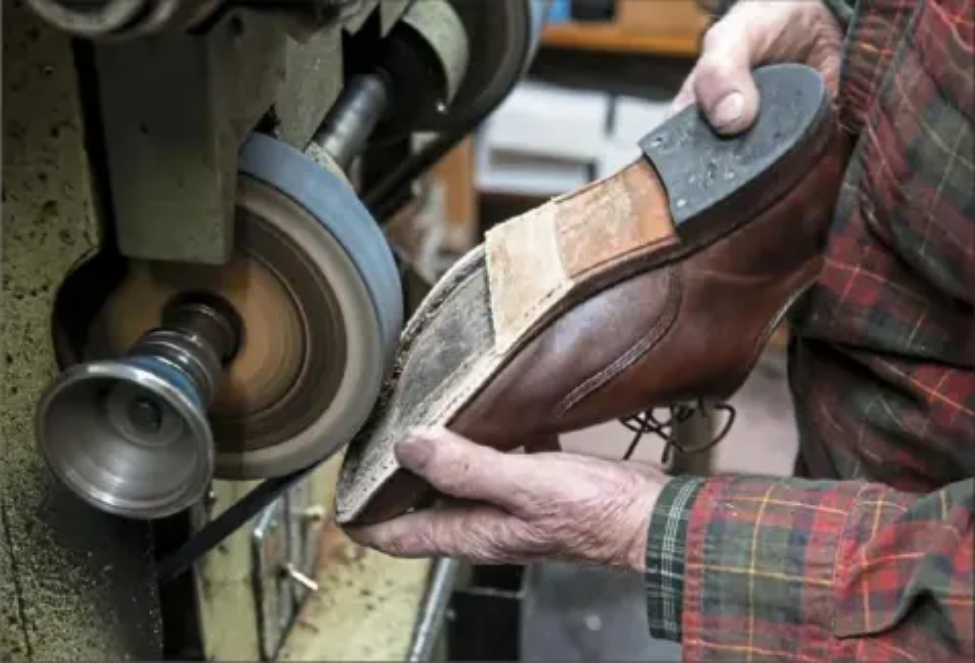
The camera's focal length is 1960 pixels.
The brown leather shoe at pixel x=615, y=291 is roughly 13 cm across.
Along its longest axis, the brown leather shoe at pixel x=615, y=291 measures 33 cm.
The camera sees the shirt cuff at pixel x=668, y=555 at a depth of 97 cm.
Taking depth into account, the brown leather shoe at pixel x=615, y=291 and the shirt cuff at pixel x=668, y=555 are 15 cm apart.
